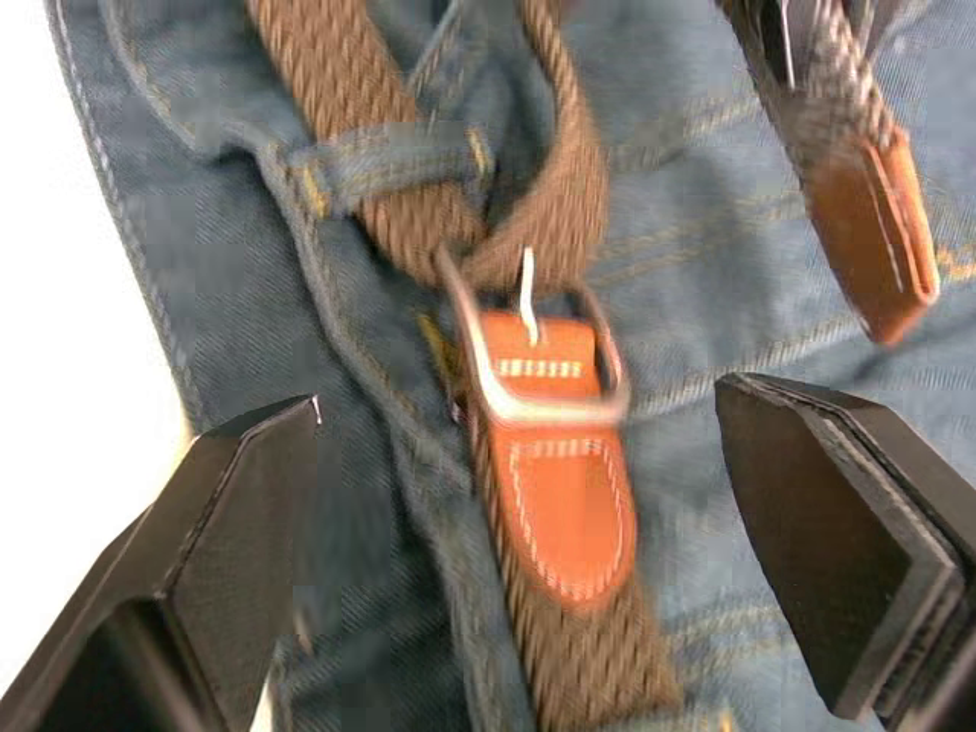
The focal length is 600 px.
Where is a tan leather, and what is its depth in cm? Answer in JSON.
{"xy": [870, 220], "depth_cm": 10.6}
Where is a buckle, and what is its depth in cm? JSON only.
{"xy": [504, 404], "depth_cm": 10.6}
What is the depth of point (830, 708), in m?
0.069
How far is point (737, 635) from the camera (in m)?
0.116
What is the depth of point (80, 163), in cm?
14.1
